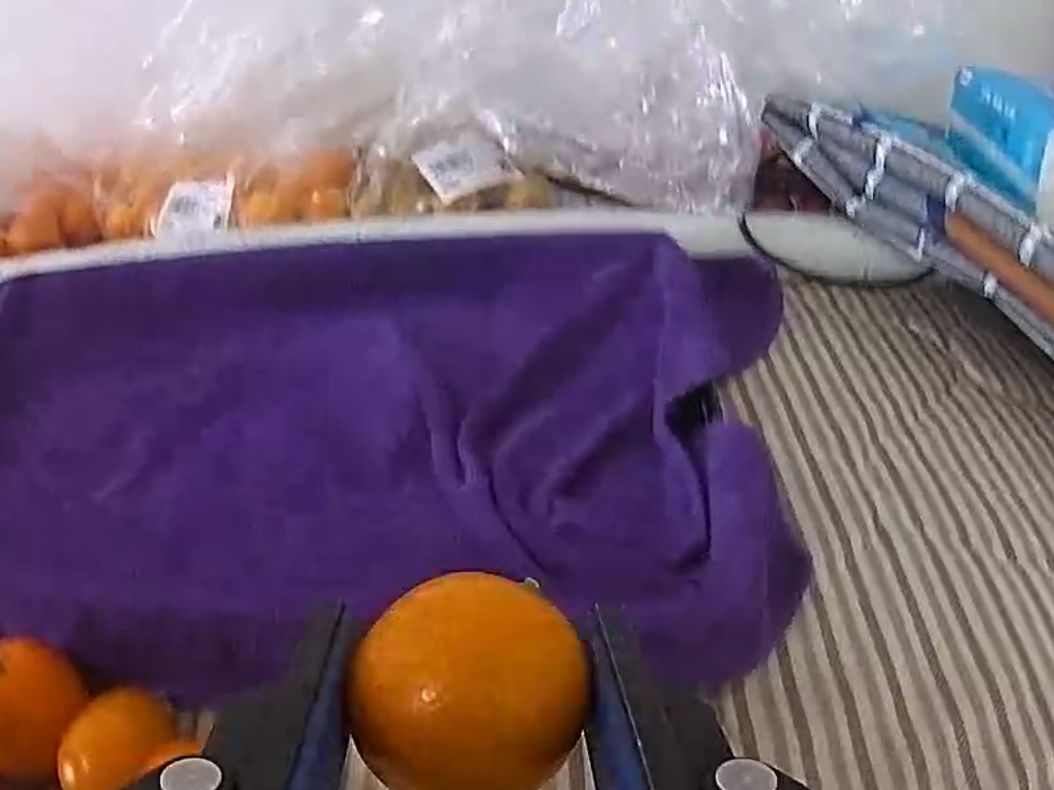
For a 20 mm opening, is the orange located at (469, 685) narrow enough? Format: JSON
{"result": false}
Please tell me the depth of the orange located at (469, 685) as seen from the camera. (Unit: mm) Format: JSON
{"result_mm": 97}
